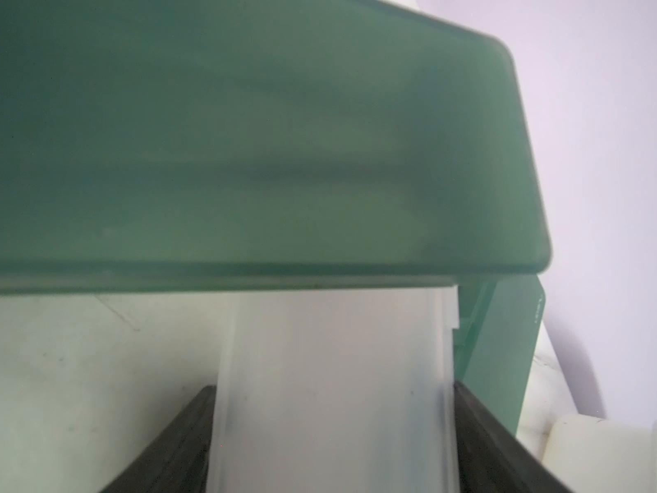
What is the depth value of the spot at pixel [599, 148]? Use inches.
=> 8.8 in.
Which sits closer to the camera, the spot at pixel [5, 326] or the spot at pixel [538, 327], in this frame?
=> The spot at pixel [5, 326].
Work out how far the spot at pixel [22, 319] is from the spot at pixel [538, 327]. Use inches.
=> 11.2 in.
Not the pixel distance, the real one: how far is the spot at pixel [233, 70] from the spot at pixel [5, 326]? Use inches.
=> 3.4 in.
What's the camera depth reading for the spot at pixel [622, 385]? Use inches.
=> 12.1 in.
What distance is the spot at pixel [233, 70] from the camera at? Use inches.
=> 3.0 in.
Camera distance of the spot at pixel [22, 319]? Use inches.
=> 2.8 in.
